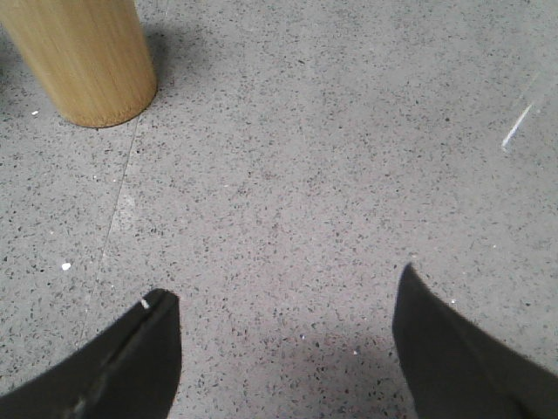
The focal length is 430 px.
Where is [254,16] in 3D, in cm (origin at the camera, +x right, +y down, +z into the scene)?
(-2.0, -16.6, 39.1)

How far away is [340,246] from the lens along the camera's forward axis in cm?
28.0

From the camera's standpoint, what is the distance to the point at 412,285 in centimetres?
10.9

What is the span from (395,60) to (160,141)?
207mm

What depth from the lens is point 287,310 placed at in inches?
10.19

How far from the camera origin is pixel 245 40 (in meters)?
0.375

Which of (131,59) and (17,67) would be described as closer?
(131,59)

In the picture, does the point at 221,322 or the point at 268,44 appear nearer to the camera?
the point at 221,322

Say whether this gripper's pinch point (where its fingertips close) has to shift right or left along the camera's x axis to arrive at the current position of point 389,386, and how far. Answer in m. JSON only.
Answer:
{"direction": "right", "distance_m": 0.060}

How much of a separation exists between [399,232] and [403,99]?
12.0cm

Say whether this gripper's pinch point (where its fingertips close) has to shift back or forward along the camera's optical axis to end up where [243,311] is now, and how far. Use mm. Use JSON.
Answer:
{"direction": "forward", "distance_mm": 142}

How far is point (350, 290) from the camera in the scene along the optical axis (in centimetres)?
26.6

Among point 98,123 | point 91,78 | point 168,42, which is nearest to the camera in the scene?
point 91,78

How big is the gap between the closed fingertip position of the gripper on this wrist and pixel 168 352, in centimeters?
3.2

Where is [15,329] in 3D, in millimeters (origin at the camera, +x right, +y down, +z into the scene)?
(-151, 75, 251)

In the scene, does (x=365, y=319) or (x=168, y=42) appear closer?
(x=365, y=319)

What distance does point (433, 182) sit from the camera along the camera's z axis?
30.6 centimetres

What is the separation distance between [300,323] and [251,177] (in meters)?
0.107

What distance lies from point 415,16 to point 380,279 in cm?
25.9

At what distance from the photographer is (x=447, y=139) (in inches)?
12.79

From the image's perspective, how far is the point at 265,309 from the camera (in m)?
0.259

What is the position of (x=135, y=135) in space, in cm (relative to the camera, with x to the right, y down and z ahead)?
(-10.5, -4.7, 32.1)

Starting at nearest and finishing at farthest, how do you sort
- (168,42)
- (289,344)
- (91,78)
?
(289,344) → (91,78) → (168,42)

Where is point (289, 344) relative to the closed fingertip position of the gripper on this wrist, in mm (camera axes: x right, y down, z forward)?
(4, 52, 133)

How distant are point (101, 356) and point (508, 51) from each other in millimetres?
405

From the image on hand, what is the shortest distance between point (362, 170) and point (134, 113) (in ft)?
0.576

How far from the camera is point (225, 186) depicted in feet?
0.989
